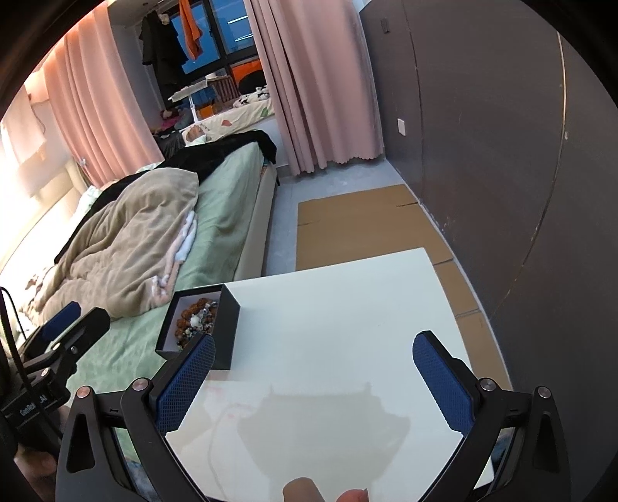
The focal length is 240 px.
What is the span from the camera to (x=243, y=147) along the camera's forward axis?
1.131 metres

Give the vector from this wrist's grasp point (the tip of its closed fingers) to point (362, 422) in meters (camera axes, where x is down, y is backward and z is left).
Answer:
(0.138, -0.091, -0.055)

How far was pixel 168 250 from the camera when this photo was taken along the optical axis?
1.715 ft

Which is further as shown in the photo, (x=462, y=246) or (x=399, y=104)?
(x=399, y=104)

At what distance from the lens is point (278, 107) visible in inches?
50.10

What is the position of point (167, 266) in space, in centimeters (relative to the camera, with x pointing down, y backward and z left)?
(0.2, -48.7, 34.0)

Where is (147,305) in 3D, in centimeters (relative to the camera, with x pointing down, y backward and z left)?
(8.7, -42.5, 36.1)

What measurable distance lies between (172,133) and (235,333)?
2005 mm

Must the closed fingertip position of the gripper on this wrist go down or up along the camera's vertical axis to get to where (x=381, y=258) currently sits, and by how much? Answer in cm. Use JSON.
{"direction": "up", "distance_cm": 4.8}

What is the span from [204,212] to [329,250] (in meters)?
0.587

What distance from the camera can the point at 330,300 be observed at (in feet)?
1.145

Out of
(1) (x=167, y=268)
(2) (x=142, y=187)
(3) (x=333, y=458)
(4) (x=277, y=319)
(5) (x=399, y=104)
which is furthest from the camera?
(5) (x=399, y=104)

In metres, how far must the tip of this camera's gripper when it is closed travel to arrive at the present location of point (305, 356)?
0.186

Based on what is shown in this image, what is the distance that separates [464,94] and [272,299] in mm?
797

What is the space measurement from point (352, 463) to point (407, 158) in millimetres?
1404

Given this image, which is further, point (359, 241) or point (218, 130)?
point (218, 130)

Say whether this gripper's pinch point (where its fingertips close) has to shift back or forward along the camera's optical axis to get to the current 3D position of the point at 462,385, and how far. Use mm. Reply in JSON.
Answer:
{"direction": "back", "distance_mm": 67}

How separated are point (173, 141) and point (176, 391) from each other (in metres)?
2.036

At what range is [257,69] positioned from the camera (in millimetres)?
1677

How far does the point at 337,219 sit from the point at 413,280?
0.950 metres

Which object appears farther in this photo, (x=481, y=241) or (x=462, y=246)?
(x=462, y=246)

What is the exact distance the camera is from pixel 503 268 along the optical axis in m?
0.541

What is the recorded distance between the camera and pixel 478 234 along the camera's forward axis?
66.7cm

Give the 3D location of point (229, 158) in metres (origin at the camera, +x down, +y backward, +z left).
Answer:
(-0.542, -1.066, 0.420)

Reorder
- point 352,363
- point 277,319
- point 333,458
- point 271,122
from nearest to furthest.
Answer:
point 333,458, point 352,363, point 277,319, point 271,122

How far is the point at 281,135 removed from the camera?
1.422 meters

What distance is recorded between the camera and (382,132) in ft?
4.972
